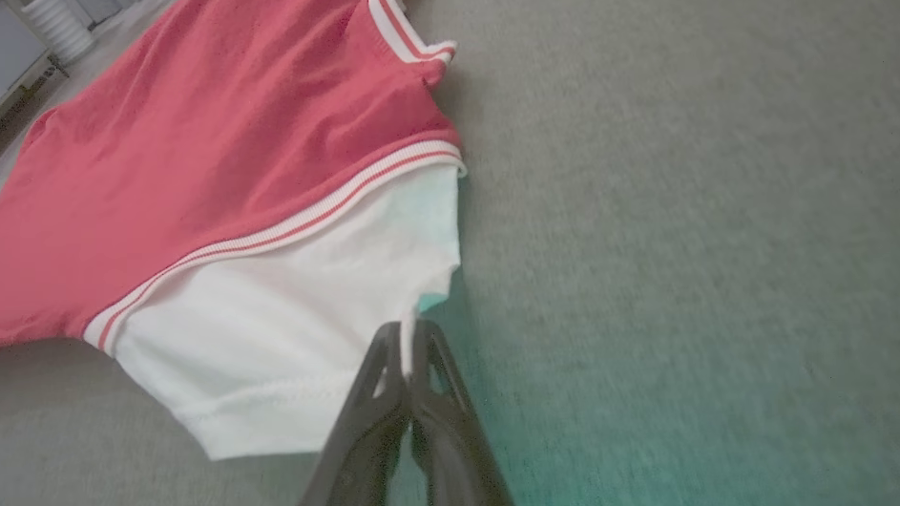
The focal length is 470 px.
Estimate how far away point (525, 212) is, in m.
0.16
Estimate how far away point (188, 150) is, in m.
0.24
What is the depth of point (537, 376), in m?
0.13
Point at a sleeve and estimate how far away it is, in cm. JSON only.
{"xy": [286, 317], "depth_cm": 14.7}
